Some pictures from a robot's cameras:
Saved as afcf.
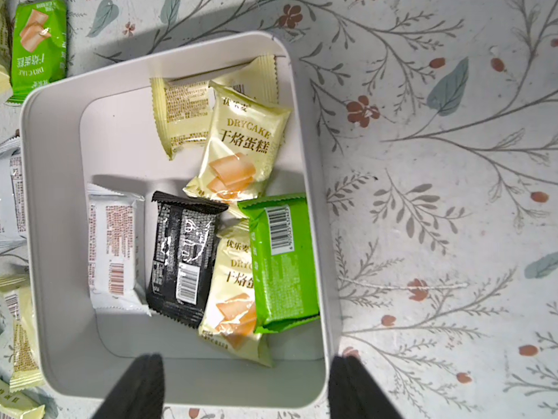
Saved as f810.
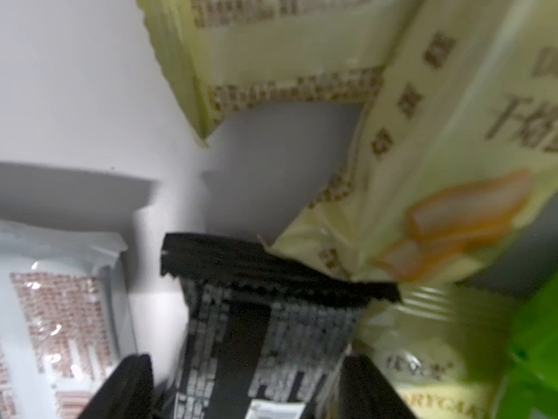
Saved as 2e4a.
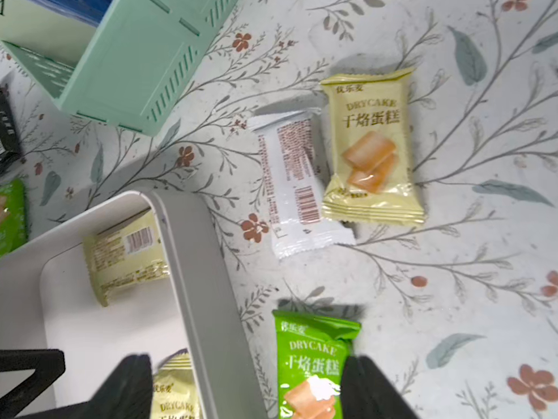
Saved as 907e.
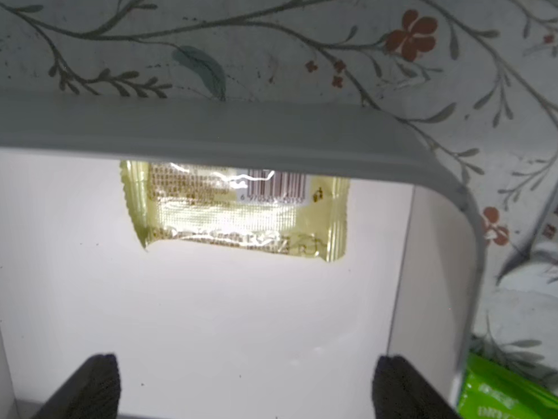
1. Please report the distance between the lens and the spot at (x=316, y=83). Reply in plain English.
The spot at (x=316, y=83) lies at roughly 13.8 cm from the camera.
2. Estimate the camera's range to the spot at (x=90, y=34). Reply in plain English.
The spot at (x=90, y=34) sits 13.3 cm from the camera.
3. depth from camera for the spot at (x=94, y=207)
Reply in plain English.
Judging by eye, the spot at (x=94, y=207) is 15.7 cm from the camera.
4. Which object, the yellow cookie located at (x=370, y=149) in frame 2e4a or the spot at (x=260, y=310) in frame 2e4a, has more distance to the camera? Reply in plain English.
As for the yellow cookie located at (x=370, y=149) in frame 2e4a and the spot at (x=260, y=310) in frame 2e4a, the farther away is the spot at (x=260, y=310) in frame 2e4a.
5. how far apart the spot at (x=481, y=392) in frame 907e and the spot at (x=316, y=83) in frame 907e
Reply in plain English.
The spot at (x=316, y=83) in frame 907e lies at a distance from the spot at (x=481, y=392) in frame 907e of about 13.5 cm.
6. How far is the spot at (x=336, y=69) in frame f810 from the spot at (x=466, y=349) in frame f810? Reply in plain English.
Measured point to point, the spot at (x=336, y=69) in frame f810 and the spot at (x=466, y=349) in frame f810 are 7.3 cm apart.
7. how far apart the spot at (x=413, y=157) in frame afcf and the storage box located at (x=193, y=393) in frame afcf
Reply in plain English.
The segment joining the spot at (x=413, y=157) in frame afcf and the storage box located at (x=193, y=393) in frame afcf has a length of 18.3 cm.
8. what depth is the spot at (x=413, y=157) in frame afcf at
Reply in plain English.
The spot at (x=413, y=157) in frame afcf sits 23.5 cm from the camera.
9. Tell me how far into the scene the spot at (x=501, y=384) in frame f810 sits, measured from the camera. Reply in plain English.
From where the picture was taken, the spot at (x=501, y=384) in frame f810 is about 9.7 cm away.
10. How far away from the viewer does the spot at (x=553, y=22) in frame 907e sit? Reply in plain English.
From where the picture was taken, the spot at (x=553, y=22) in frame 907e is about 12.8 cm away.
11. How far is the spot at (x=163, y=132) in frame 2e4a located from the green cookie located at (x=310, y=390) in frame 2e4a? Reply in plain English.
A string stretched from the spot at (x=163, y=132) in frame 2e4a to the green cookie located at (x=310, y=390) in frame 2e4a would measure 19.9 cm.
